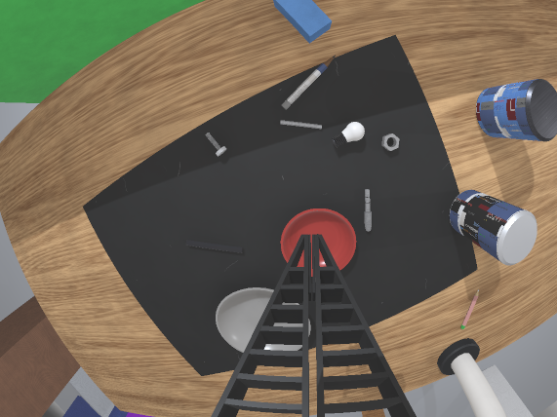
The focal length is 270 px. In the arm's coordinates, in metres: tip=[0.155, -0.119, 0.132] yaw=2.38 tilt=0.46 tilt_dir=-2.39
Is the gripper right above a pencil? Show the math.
Pencil: pixel (306, 83)
Going straight down, the gripper lands at: (306, 179)
Offset right in the picture ≈ 0.001 m
Offset up in the picture ≈ 0.118 m
Picture right, in the arm's axes = (cos(yaw), sin(yaw)) = (cos(2.38), sin(2.38)) = (-0.724, 0.690)
Picture up, in the arm's axes = (-sin(yaw), cos(yaw)) = (-0.690, -0.724)
Move = offset right * picture right + offset up * picture up = 0.001 * (-0.724, 0.690) + 0.118 * (-0.690, -0.724) = (-0.082, -0.085) m
Target = tip + move = (0.155, -0.119) + (-0.082, -0.085) = (0.073, -0.204) m
Distance to move = sqrt((-0.082)^2 + (-0.085)^2) = 0.118 m
Lined up (within 0.02 m)? 0.118 >= 0.02, so no
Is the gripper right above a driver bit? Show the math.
Driver bit: pixel (300, 124)
Going straight down, the gripper lands at: (306, 179)
Offset right in the picture ≈ -0.007 m
Offset up in the picture ≈ 0.068 m
Picture right, in the arm's axes = (cos(yaw), sin(yaw)) = (cos(2.38), sin(2.38)) = (-0.724, 0.690)
Picture up, in the arm's axes = (-sin(yaw), cos(yaw)) = (-0.690, -0.724)
Move = offset right * picture right + offset up * picture up = -0.007 * (-0.724, 0.690) + 0.068 * (-0.690, -0.724) = (-0.042, -0.054) m
Target = tip + move = (0.155, -0.119) + (-0.042, -0.054) = (0.113, -0.173) m
Distance to move = sqrt((-0.042)^2 + (-0.054)^2) = 0.068 m
Lined up (within 0.02 m)? 0.068 >= 0.02, so no
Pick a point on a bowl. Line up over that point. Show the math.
Bowl: pixel (325, 225)
Going straight down, the gripper lands at: (306, 179)
Offset right in the picture ≈ 0.023 m
Offset up in the picture ≈ -0.060 m
Picture right, in the arm's axes = (cos(yaw), sin(yaw)) = (cos(2.38), sin(2.38)) = (-0.724, 0.690)
Picture up, in the arm's axes = (-sin(yaw), cos(yaw)) = (-0.690, -0.724)
Move = offset right * picture right + offset up * picture up = 0.023 * (-0.724, 0.690) + (-0.060) * (-0.690, -0.724) = (0.025, 0.059) m
Target = tip + move = (0.155, -0.119) + (0.025, 0.059) = (0.180, -0.060) m
Distance to move = sqrt(0.025^2 + 0.059^2) = 0.064 m
Lined up before moving (within 0.02 m)? 0.064 >= 0.02, so no
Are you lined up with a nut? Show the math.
Nut: pixel (395, 143)
Going straight down, the gripper lands at: (306, 179)
Offset right in the picture ≈ 0.111 m
Offset up in the picture ≈ 0.045 m
Picture right, in the arm's axes = (cos(yaw), sin(yaw)) = (cos(2.38), sin(2.38)) = (-0.724, 0.690)
Picture up, in the arm's axes = (-sin(yaw), cos(yaw)) = (-0.690, -0.724)
Move = offset right * picture right + offset up * picture up = 0.111 * (-0.724, 0.690) + 0.045 * (-0.690, -0.724) = (-0.111, 0.044) m
Target = tip + move = (0.155, -0.119) + (-0.111, 0.044) = (0.044, -0.075) m
Distance to move = sqrt((-0.111)^2 + 0.044^2) = 0.119 m
Lined up (within 0.02 m)? 0.119 >= 0.02, so no
